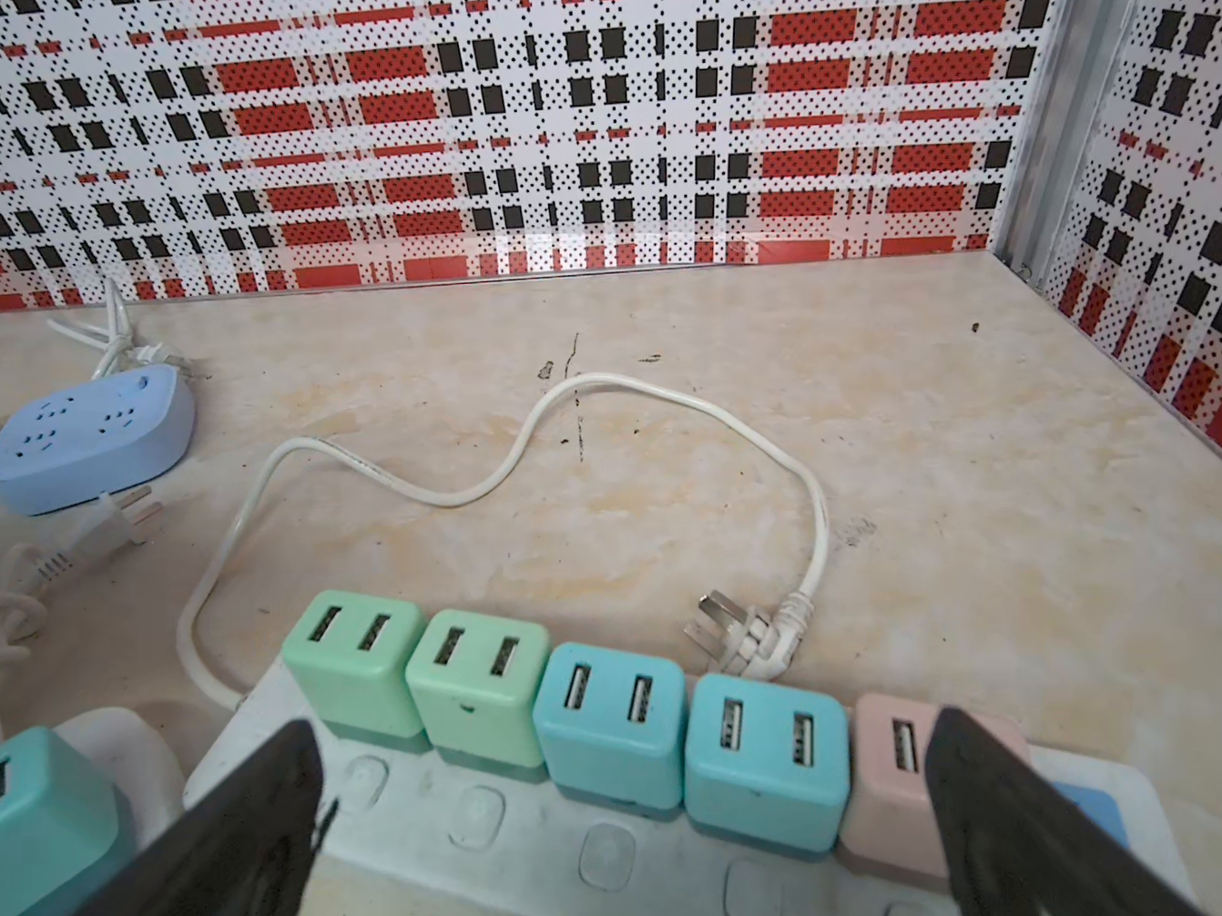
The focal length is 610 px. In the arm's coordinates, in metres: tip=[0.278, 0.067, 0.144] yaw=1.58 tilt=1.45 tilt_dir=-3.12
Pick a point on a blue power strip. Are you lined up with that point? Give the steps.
Blue power strip: at (97, 436)
Spot straight below the gripper: below the image
Error right in the image ≈ -0.313 m
Error up in the image ≈ 0.247 m
Image right, in the arm's axes = (cos(yaw), sin(yaw)) = (cos(1.58), sin(1.58)) = (-0.009, 1.000)
Image up, in the arm's axes = (-sin(yaw), cos(yaw)) = (-1.000, -0.009)
Move = error right × image right + error up × image up = -0.313 × (-0.009, 1.000) + 0.247 × (-1.000, -0.009) = (-0.244, -0.315) m
Goal = tip + move = (0.278, 0.067) + (-0.244, -0.315) = (0.034, -0.248) m
Distance to move = √((-0.244)² + (-0.315)²) = 0.398 m
Lined up (within 0.02 m)? 0.398 ≥ 0.02, so no
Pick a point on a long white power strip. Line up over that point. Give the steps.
Long white power strip: at (662, 891)
Spot straight below the gripper: below the image
Error right in the image ≈ 0.007 m
Error up in the image ≈ 0.022 m
Image right, in the arm's axes = (cos(yaw), sin(yaw)) = (cos(1.58), sin(1.58)) = (-0.009, 1.000)
Image up, in the arm's axes = (-sin(yaw), cos(yaw)) = (-1.000, -0.009)
Move = error right × image right + error up × image up = 0.007 × (-0.009, 1.000) + 0.022 × (-1.000, -0.009) = (-0.022, 0.007) m
Goal = tip + move = (0.278, 0.067) + (-0.022, 0.007) = (0.256, 0.074) m
Distance to move = √((-0.022)² + 0.007²) = 0.023 m
Lined up already (within 0.02 m)? 0.023 ≥ 0.02, so no
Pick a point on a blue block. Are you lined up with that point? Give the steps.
Blue block: at (607, 709)
Spot straight below the gripper: below the image
Error right in the image ≈ -0.005 m
Error up in the image ≈ 0.045 m
Image right, in the arm's axes = (cos(yaw), sin(yaw)) = (cos(1.58), sin(1.58)) = (-0.009, 1.000)
Image up, in the arm's axes = (-sin(yaw), cos(yaw)) = (-1.000, -0.009)
Move = error right × image right + error up × image up = -0.005 × (-0.009, 1.000) + 0.045 × (-1.000, -0.009) = (-0.045, -0.005) m
Goal = tip + move = (0.278, 0.067) + (-0.045, -0.005) = (0.233, 0.062) m
Distance to move = √((-0.045)² + (-0.005)²) = 0.045 m
Lined up (within 0.02 m)? 0.045 ≥ 0.02, so no
